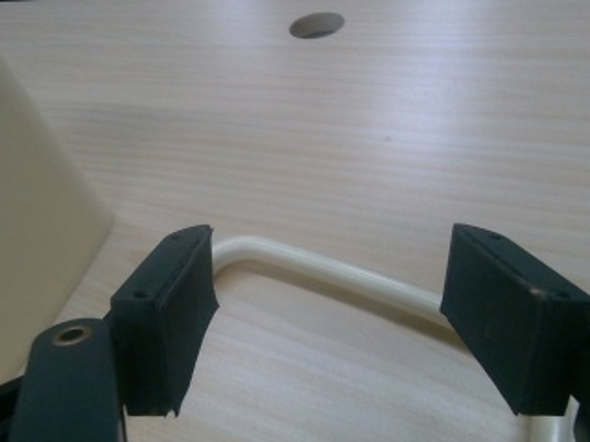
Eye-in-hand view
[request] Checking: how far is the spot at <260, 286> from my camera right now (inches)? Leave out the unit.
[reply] 8
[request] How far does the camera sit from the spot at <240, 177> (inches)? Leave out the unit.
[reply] 10
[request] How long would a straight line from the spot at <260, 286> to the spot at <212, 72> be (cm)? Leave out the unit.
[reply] 22
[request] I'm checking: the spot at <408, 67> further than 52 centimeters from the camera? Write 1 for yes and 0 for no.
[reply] 0
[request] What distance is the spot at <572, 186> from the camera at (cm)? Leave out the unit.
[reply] 20
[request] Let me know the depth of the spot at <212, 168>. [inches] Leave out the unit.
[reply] 10
